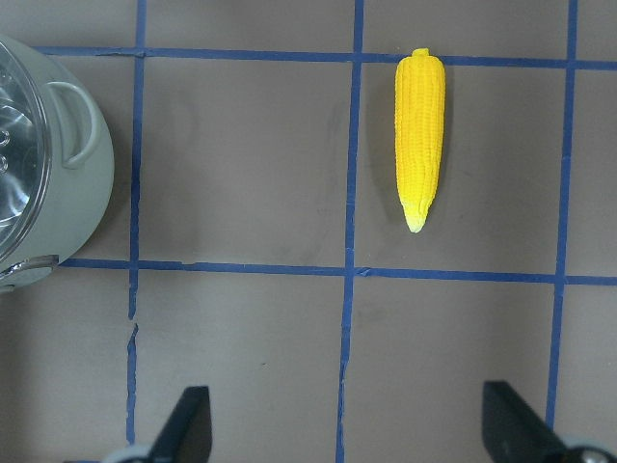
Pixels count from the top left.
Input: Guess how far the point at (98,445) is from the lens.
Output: 52.3 cm
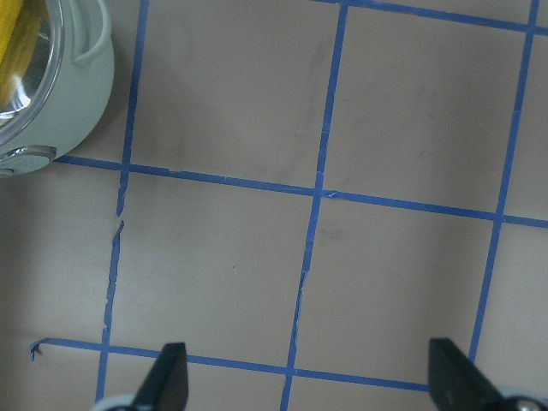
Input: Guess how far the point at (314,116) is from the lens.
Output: 49.8 cm
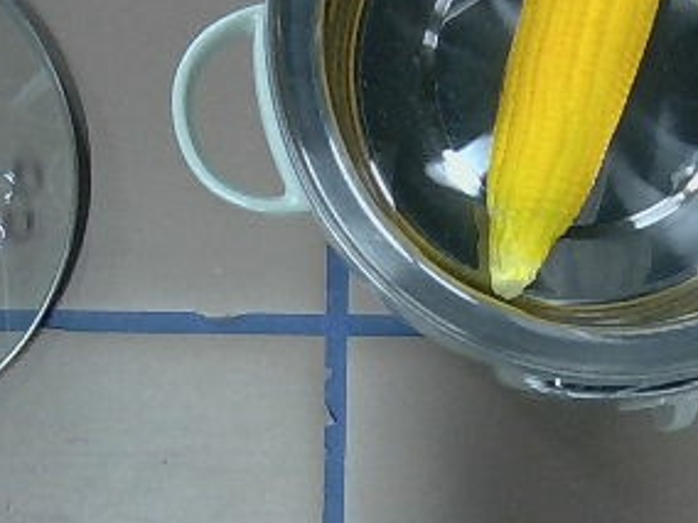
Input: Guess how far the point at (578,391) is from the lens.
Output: 39.7 cm
